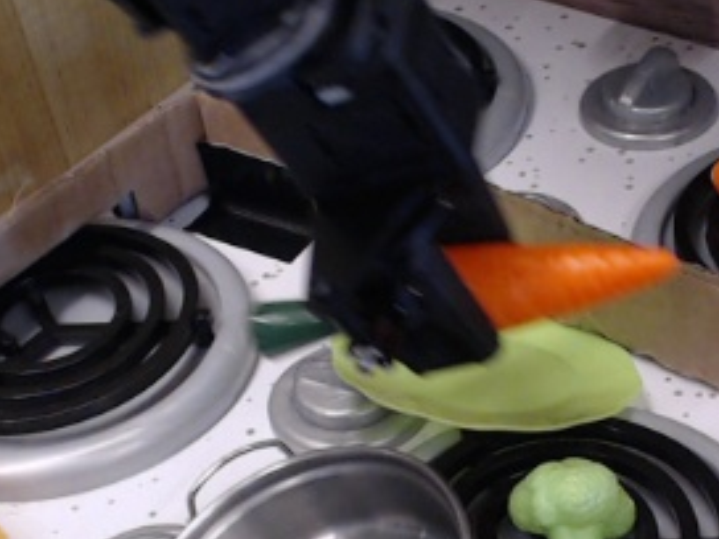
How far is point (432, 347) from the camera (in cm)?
44.5
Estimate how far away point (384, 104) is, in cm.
37.9
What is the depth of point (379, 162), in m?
0.40
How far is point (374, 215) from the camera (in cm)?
39.7
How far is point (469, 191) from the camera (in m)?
0.45
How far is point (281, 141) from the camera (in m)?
0.39
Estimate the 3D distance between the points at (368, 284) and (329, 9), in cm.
7.0
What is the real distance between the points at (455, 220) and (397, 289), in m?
0.06
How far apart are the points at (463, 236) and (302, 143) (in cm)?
7.9
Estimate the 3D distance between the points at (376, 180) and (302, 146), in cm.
2.0
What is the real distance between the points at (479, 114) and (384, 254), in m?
0.04
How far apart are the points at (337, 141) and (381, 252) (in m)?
0.03
